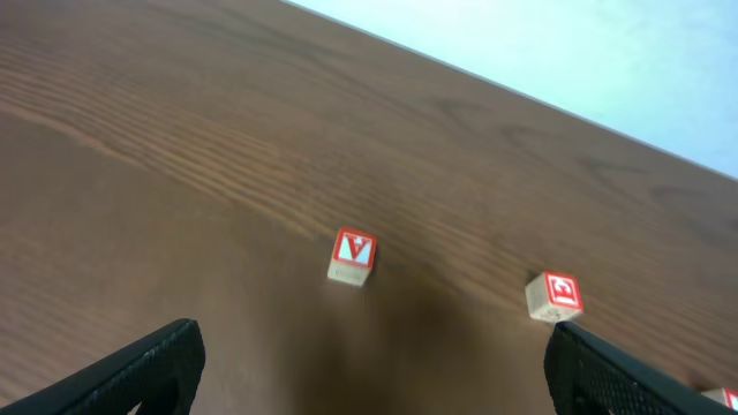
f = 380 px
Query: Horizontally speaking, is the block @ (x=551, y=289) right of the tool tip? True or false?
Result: True
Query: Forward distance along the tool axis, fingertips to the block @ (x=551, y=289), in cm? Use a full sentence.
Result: Depth-wise, along the approach, the block @ (x=551, y=289) lies in front of the fingers by 17 cm.
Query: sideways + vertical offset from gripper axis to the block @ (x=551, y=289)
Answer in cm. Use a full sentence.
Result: The in-plane displacement from the gripper axis to the block @ (x=551, y=289) amounts to 15 cm to the right and 12 cm down.
